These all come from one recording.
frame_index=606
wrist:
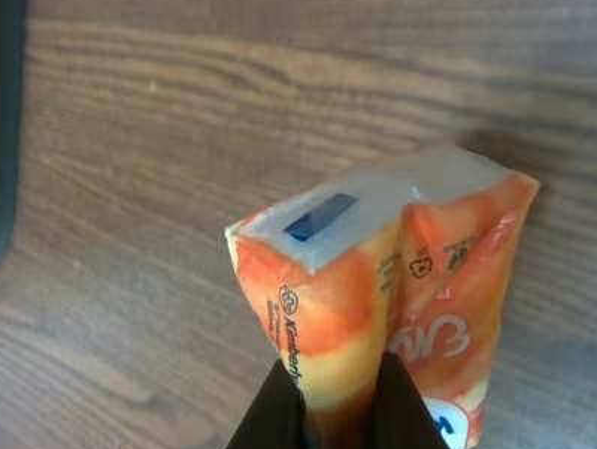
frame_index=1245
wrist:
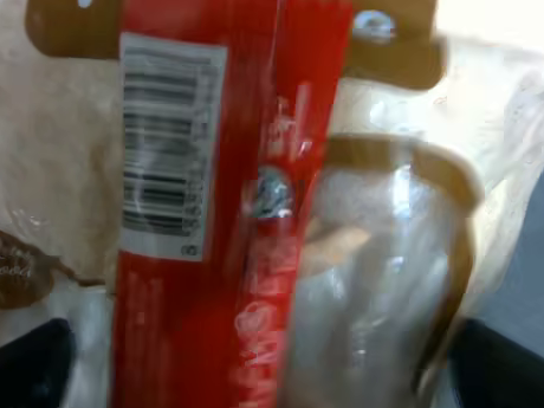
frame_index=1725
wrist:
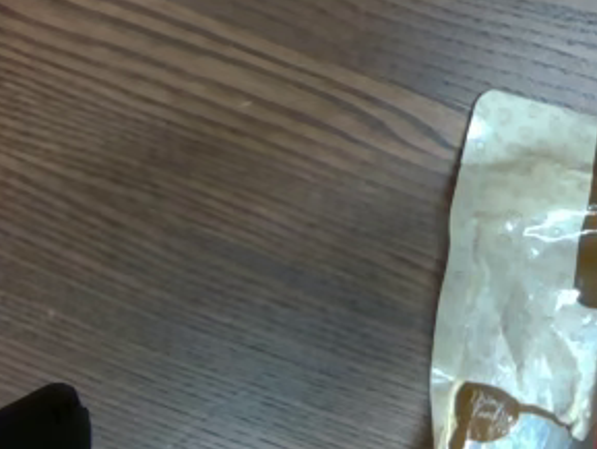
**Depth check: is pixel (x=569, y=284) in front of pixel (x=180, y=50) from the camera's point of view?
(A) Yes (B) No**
(A) Yes

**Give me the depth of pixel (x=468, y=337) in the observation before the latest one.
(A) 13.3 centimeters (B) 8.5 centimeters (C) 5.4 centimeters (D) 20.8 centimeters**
(B) 8.5 centimeters

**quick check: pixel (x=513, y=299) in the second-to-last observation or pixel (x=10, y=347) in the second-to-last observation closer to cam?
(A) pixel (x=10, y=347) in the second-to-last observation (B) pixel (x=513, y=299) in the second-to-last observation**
(A) pixel (x=10, y=347) in the second-to-last observation

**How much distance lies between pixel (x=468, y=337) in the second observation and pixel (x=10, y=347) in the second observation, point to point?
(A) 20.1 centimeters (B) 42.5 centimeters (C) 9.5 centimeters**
(C) 9.5 centimeters

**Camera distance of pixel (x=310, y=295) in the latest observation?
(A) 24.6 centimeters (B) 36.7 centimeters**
(A) 24.6 centimeters

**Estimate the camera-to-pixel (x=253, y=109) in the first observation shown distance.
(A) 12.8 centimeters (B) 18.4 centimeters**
(B) 18.4 centimeters

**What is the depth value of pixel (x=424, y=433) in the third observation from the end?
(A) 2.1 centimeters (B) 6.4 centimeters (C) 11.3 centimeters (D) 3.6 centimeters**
(B) 6.4 centimeters

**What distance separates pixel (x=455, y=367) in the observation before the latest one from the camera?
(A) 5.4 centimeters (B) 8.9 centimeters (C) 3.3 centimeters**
(B) 8.9 centimeters

